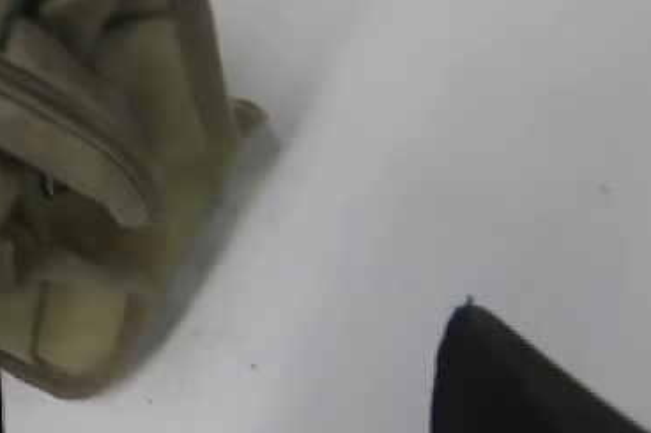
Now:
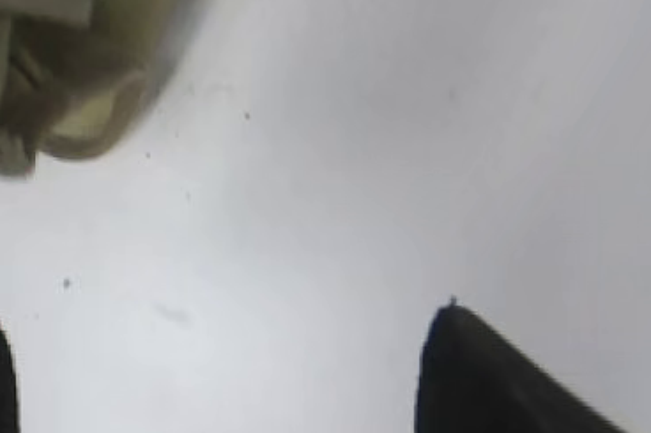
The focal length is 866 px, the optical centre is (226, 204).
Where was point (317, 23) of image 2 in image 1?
[327, 276]
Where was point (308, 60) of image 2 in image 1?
[318, 311]
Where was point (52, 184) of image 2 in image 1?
[43, 424]
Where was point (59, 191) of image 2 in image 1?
[50, 432]
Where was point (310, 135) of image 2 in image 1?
[319, 386]
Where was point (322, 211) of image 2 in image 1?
out of view
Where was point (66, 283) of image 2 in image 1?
out of view
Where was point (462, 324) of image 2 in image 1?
on the gripper
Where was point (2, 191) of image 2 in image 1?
out of view
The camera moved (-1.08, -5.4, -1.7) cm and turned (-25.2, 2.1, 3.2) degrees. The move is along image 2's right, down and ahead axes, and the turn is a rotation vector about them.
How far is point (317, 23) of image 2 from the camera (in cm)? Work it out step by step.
Match in image 1: (327, 276)
Lens distortion: small
With the camera's turn undone = (327, 276) rotated by (25.2, -2.1, -3.2) degrees = (293, -124)
Disparity in y = -124 - 23 = -147 px
Pixels from centre = -124 - 204 = -328 px
Depth = (focal length * move down - pixels from centre * move ahead) / disparity = (866 * (-5.4) - (-328) * (-1.7)) / (-147) = (-4676.4 - 557.6) / (-147) = -5234 / (-147) = 35.6 cm
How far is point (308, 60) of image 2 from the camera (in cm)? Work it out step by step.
Match in image 1: (318, 311)
Lens distortion: small
With the camera's turn undone = (318, 311) rotated by (25.2, -2.1, -3.2) degrees = (284, -84)
Disparity in y = -84 - 60 = -144 px
Pixels from centre = -84 - 204 = -288 px
Depth = (focal length * move down - pixels from centre * move ahead) / disparity = (866 * (-5.4) - (-288) * (-1.7)) / (-144) = (-4676.4 - 489.6) / (-144) = -5166 / (-144) = 35.9 cm
